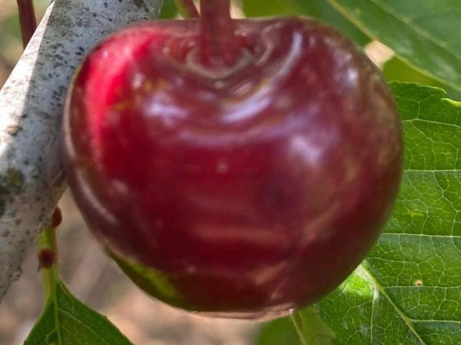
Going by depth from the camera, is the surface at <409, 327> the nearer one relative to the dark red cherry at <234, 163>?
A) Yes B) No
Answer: B
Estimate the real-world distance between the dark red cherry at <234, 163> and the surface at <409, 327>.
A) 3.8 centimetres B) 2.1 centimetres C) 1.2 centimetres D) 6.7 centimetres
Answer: A
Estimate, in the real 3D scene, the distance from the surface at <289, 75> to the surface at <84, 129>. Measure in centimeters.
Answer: 1.5 centimetres.
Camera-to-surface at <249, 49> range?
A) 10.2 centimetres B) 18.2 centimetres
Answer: A
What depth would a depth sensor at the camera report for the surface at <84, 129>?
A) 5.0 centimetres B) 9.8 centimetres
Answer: B
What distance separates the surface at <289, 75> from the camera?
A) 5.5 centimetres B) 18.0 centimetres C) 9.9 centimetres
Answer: C
